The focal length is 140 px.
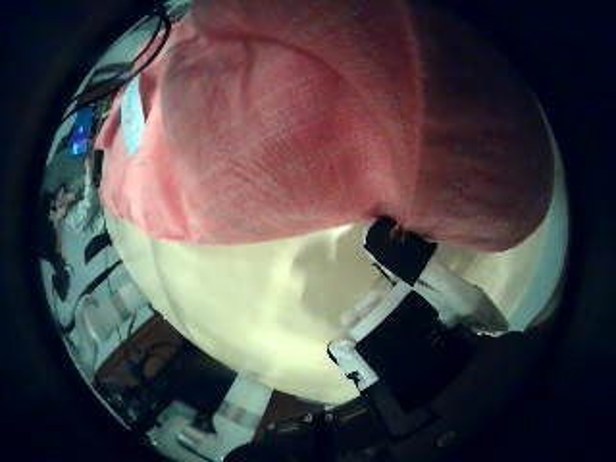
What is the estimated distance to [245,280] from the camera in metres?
0.103

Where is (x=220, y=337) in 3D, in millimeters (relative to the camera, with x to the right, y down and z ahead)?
(-118, 157, 155)

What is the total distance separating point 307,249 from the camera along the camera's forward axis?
8.4 cm

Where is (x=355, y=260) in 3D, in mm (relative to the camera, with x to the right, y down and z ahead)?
(30, 19, 80)

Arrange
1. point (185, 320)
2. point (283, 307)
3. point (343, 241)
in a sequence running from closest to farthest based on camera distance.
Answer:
point (343, 241)
point (283, 307)
point (185, 320)

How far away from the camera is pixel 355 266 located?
81mm

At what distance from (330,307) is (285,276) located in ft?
0.126

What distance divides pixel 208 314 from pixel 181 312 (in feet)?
0.310

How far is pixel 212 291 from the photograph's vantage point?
12.0 cm

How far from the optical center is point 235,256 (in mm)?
99

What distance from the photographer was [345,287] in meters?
0.086

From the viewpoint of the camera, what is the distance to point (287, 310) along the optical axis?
0.103 metres

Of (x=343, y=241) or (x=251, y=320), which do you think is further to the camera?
(x=251, y=320)

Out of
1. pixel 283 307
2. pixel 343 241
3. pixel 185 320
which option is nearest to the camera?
pixel 343 241

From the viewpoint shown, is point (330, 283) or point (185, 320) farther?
point (185, 320)

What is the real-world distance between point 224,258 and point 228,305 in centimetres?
5.5

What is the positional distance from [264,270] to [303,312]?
1.74 inches

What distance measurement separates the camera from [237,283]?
4.21 inches

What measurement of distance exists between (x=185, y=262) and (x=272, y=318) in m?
0.102

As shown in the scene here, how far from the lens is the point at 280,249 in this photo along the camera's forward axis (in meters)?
0.088

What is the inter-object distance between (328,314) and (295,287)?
3.3 cm

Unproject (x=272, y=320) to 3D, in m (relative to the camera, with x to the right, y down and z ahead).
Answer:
(-0.027, 0.081, 0.112)

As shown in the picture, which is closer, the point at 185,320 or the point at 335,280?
the point at 335,280
